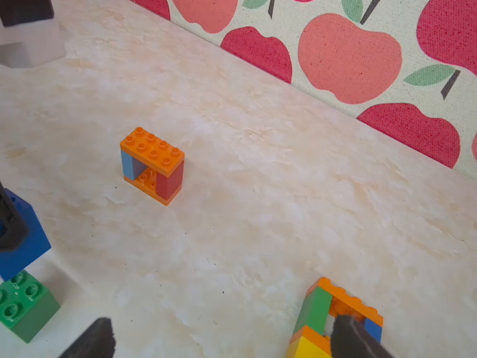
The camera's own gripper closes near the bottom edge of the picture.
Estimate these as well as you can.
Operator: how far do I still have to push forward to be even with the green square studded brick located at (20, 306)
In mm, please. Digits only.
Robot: 77
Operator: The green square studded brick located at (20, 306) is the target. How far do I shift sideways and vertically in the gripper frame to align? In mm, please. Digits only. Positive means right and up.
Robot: (-146, -81)
